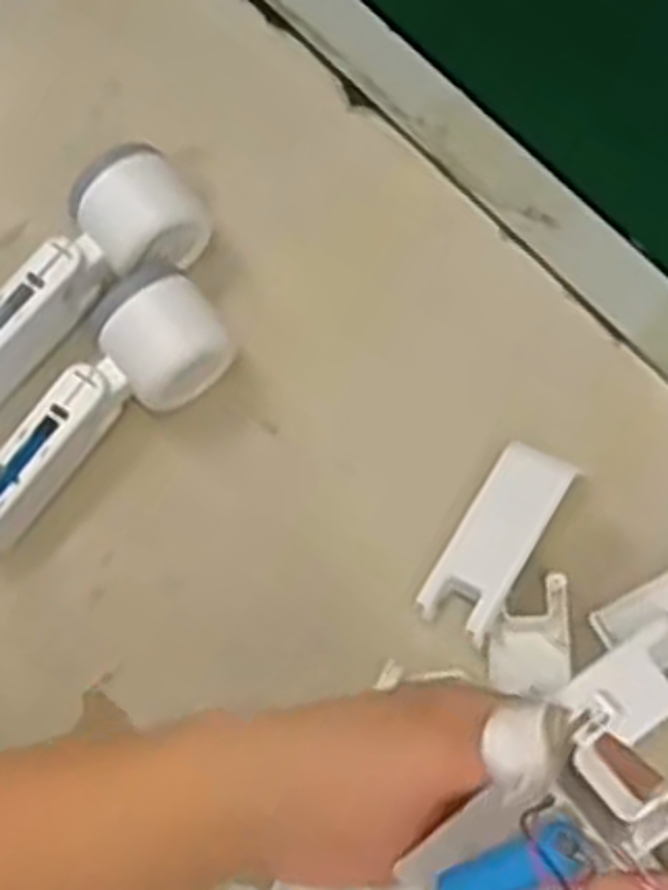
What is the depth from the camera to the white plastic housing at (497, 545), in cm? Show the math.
Edge pixels: (527, 445), (430, 619)
Actual size across the line of sight: about 9.9 cm
Size in the image = sqrt((527 - 430)^2 + (619 - 445)^2) = 199 px
Focal length: about 1200 px
Depth = focal length * actual size / size in the image = 1200 * 9.9 / 199 = 59.7 cm
